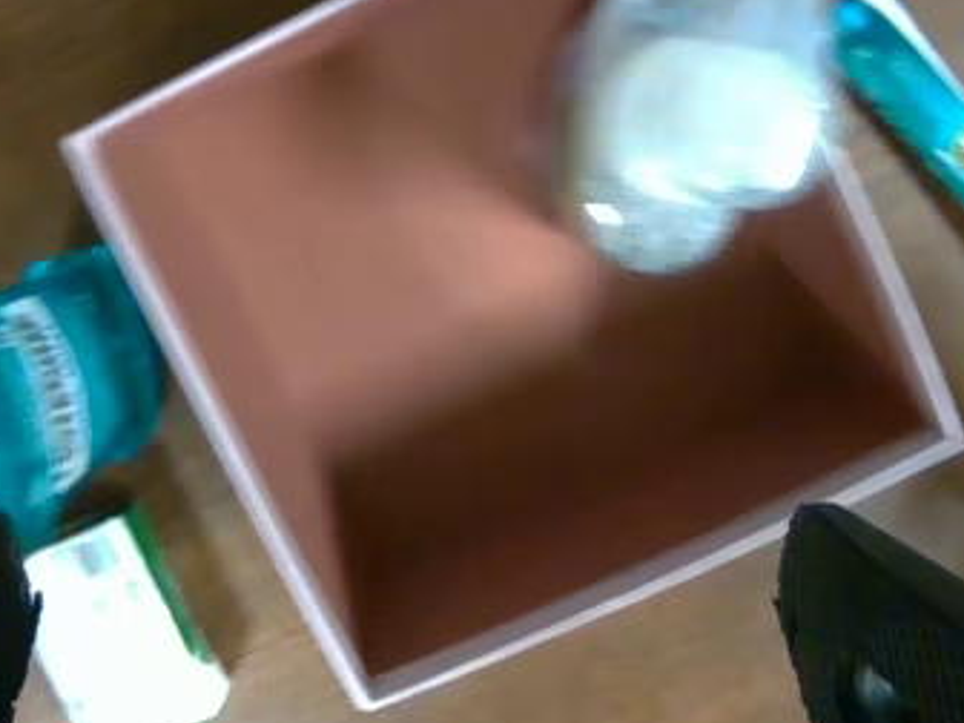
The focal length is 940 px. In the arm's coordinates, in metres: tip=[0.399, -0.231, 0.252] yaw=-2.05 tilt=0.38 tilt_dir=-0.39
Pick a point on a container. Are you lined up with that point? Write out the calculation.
Container: at (523, 426)
Where the gripper would land: (436, 268)
Gap right in the picture: about 0.034 m
Gap up in the picture: about -0.060 m
Picture right, in the arm's axes = (cos(yaw), sin(yaw)) = (cos(-2.05), sin(-2.05)) = (-0.461, -0.887)
Picture up, in the arm's axes = (-sin(yaw), cos(yaw)) = (0.887, -0.461)
Move = gap right * picture right + gap up * picture up = 0.034 * (-0.461, -0.887) + (-0.060) * (0.887, -0.461) = (-0.069, -0.002) m
New position = tip + move = (0.399, -0.231) + (-0.069, -0.002) = (0.330, -0.233) m
Distance to move = sqrt((-0.069)^2 + (-0.002)^2) = 0.069 m
Lined up (within 0.02 m)? 0.069 >= 0.02, so no
